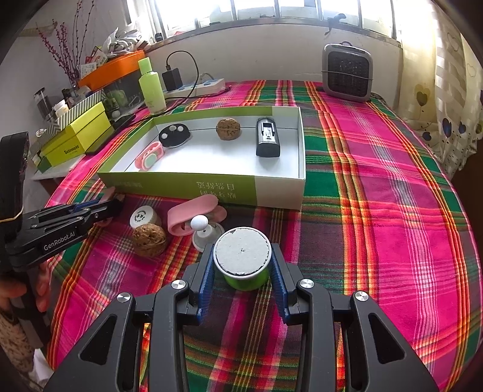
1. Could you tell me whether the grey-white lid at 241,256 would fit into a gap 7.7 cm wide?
yes
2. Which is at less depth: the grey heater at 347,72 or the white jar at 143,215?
The white jar is closer to the camera.
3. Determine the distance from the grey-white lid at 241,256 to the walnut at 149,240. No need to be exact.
7 cm
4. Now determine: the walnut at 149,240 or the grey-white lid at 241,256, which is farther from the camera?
The walnut lies farther out.
